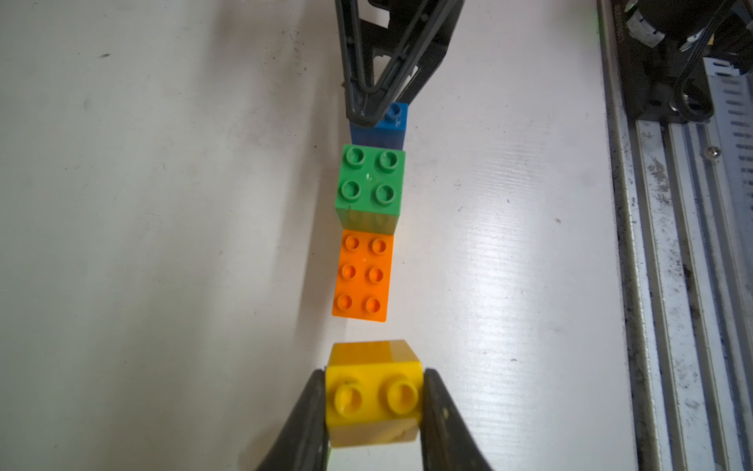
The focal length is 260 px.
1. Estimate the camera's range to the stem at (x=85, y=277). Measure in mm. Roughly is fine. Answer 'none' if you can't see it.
none
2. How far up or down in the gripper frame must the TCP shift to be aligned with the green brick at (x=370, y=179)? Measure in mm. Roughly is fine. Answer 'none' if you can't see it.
51 millimetres up
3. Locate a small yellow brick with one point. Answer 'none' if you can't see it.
(x=373, y=394)
